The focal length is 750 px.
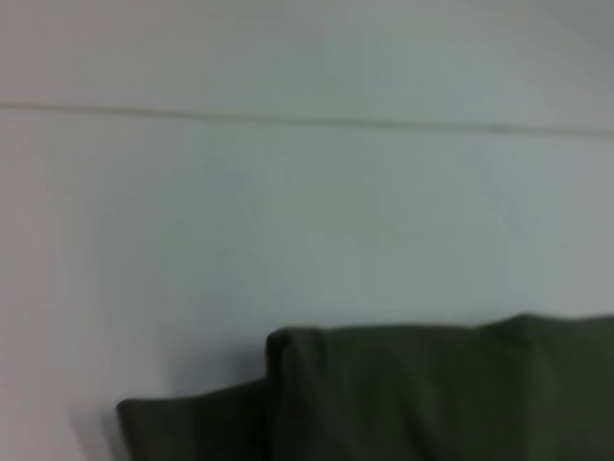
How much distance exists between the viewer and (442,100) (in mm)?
550

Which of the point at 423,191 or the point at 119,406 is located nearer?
the point at 119,406

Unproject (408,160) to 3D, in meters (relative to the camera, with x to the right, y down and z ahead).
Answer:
(0.064, -0.044, 0.474)

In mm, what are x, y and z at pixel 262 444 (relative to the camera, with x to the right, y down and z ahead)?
(-17, 81, 281)

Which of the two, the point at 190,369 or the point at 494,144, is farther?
the point at 494,144

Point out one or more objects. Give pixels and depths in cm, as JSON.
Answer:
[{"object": "shirt", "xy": [441, 429], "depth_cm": 30.9}]

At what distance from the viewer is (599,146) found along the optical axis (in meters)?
0.611

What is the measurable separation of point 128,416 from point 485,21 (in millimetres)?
545

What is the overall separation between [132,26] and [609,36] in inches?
22.39

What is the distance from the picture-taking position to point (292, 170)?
0.415 m

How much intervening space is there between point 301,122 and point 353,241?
0.319 feet

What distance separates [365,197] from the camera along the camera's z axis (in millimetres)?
427

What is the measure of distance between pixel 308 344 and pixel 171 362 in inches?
2.18

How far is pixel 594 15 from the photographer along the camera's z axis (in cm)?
84.1

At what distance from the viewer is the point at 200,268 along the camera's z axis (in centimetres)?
33.5

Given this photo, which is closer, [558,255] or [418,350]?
[418,350]

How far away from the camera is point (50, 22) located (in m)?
0.411

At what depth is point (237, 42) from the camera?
0.482 metres
